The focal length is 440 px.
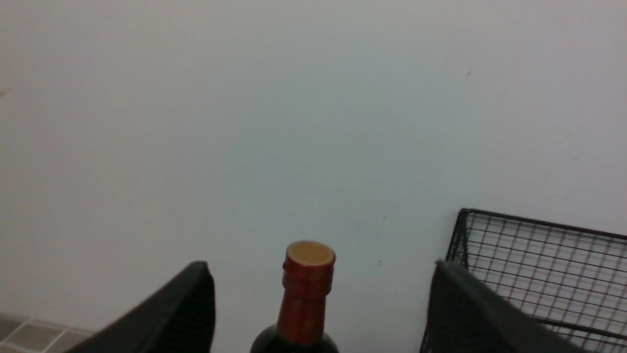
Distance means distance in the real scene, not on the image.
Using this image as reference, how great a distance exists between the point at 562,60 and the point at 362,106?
0.161m

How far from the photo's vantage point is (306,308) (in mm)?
272

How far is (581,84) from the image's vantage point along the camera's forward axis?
1.163ft

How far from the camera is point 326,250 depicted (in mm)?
280

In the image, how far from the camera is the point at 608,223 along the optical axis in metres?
0.390

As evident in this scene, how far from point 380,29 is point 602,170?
0.222 metres

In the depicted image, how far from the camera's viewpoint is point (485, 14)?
0.347m

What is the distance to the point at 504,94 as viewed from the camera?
365 millimetres

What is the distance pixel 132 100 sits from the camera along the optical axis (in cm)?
41.9

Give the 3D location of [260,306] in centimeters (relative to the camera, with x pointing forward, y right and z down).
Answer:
(48.3, -6.0, 13.5)

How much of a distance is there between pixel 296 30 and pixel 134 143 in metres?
0.195

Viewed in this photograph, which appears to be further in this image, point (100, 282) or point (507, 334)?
point (100, 282)

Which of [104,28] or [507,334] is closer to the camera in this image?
[507,334]

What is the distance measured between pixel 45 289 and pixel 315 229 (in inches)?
13.42

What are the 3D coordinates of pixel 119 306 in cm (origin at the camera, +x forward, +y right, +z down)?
(51.8, -22.8, 14.5)

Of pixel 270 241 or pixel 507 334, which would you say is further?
pixel 270 241

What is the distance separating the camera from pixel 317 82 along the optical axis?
1.263 feet

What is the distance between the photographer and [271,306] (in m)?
0.480

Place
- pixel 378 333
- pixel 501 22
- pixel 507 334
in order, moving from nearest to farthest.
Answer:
pixel 507 334 < pixel 501 22 < pixel 378 333

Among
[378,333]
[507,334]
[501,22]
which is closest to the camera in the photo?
[507,334]

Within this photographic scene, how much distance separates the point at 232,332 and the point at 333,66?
1.043 ft

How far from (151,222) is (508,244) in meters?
0.354

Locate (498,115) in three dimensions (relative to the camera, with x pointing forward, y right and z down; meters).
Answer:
(0.371, 0.153, -0.056)
